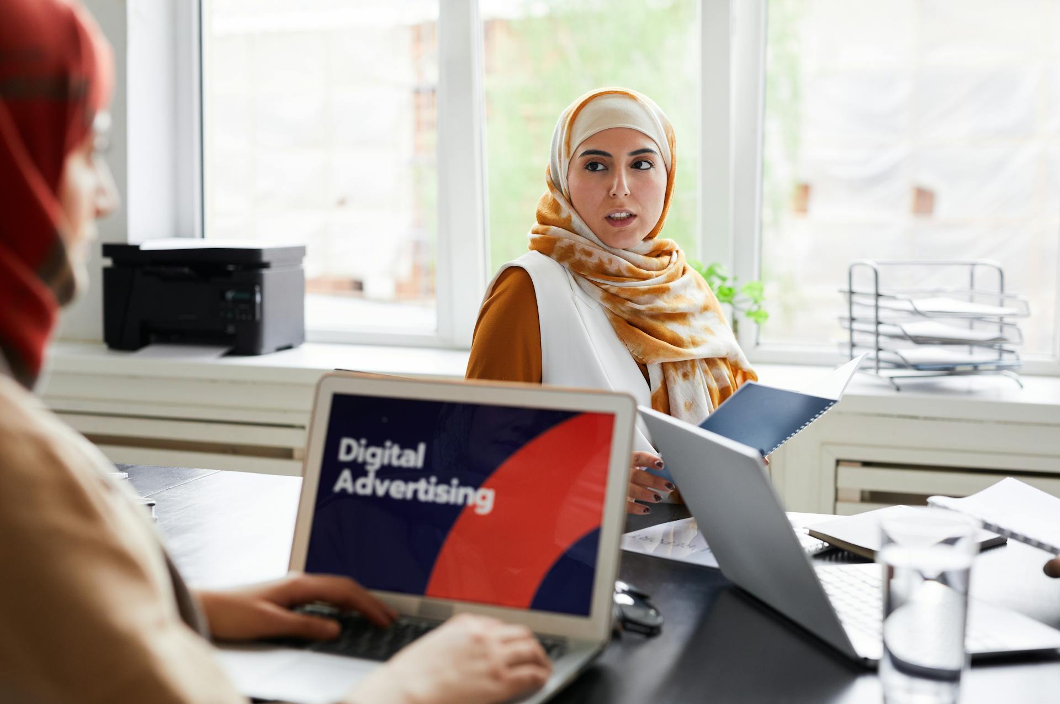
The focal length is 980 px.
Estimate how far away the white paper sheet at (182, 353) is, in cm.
294.5
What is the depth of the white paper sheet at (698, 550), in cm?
124.4
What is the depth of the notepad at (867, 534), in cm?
125.4
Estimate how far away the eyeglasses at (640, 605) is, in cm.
97.0
